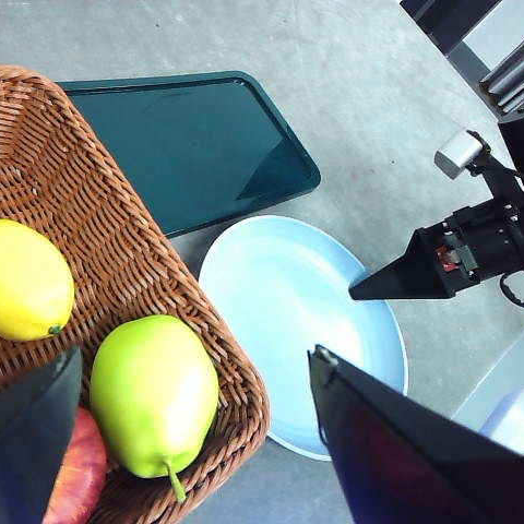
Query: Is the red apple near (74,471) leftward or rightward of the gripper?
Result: left
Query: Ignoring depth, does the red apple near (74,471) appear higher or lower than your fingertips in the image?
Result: lower
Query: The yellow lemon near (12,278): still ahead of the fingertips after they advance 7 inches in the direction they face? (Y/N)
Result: N
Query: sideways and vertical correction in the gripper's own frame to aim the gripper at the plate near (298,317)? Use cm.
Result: 9 centimeters to the right; 12 centimeters down
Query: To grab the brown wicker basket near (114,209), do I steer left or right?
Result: left
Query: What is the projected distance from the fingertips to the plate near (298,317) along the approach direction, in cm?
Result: about 27 centimeters
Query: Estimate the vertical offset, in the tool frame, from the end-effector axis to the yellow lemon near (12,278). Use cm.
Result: 3 centimeters down
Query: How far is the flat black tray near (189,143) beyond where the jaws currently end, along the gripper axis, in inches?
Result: about 14 inches
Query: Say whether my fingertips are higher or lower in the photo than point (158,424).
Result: higher
